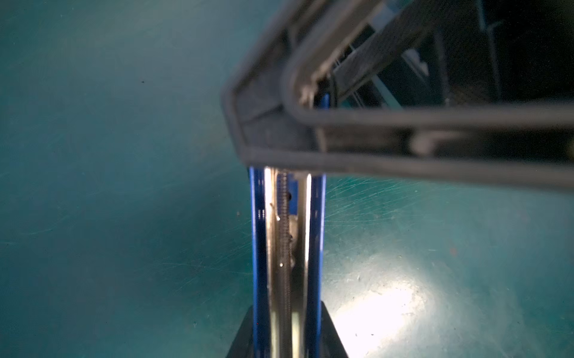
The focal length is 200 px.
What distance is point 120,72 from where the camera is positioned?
0.507 ft

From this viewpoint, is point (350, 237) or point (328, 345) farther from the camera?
point (350, 237)

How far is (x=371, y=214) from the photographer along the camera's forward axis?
156mm

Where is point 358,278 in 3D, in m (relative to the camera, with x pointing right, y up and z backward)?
(0.057, -0.060, -0.151)

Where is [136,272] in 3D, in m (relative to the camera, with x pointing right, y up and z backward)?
(-0.103, -0.052, -0.141)

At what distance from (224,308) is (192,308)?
0.022 metres

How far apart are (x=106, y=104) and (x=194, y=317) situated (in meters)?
0.161

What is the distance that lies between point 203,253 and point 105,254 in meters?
0.068

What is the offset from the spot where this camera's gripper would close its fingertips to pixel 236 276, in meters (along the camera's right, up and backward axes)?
(-0.033, -0.005, -0.051)

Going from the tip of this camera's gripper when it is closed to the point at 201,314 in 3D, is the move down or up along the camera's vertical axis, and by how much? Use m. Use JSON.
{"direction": "down", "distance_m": 0.029}

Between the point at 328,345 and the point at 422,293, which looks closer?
the point at 328,345

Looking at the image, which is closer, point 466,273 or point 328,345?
point 328,345

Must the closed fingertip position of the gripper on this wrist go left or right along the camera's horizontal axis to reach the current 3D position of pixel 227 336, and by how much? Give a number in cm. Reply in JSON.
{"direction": "left", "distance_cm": 3.9}

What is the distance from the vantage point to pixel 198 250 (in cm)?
14.5

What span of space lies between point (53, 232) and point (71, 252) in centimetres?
1.9

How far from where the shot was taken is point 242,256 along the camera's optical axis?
0.147 meters

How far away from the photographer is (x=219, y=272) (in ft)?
0.475

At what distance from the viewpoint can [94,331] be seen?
5.36 inches

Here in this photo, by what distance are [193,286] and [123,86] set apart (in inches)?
5.94

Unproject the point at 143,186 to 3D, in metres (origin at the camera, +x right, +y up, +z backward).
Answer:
(-0.103, 0.005, -0.147)

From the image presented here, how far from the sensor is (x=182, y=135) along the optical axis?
0.153m

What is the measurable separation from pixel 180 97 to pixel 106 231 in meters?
0.106

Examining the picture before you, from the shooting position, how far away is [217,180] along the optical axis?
15.1 centimetres

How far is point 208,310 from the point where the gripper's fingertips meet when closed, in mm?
75

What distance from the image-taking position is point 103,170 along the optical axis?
14.7 centimetres
